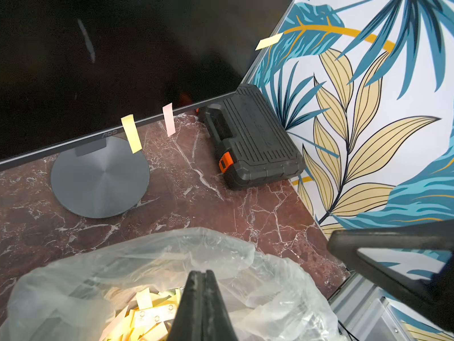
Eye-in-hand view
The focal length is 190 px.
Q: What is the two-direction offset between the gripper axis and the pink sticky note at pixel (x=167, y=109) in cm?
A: Move 5.7 cm left and 2.5 cm up.
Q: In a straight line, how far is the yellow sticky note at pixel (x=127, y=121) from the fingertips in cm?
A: Looks like 26.3 cm.
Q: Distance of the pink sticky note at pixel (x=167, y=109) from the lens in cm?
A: Its depth is about 33.5 cm.
